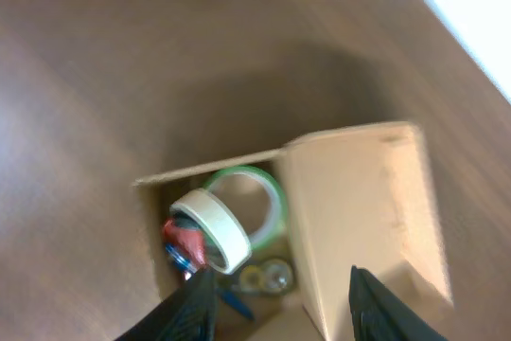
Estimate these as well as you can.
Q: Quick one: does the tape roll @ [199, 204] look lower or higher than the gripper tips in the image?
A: In the image, the tape roll @ [199, 204] appears higher than the gripper tips.
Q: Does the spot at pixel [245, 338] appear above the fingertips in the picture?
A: No.
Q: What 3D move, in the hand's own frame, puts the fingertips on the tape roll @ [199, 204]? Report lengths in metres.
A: You'd move 0.078 meters left, 0.074 meters down and 0.169 meters forward.
